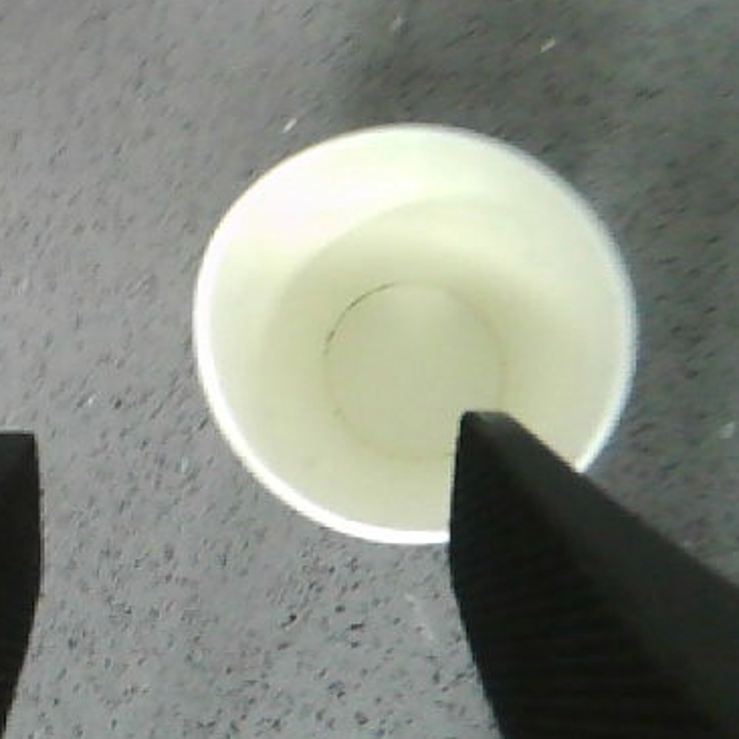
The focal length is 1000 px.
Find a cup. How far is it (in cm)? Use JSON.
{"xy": [410, 277], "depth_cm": 31.7}
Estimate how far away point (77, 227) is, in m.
0.36
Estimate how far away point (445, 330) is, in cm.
33.1
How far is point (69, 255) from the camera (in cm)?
36.1
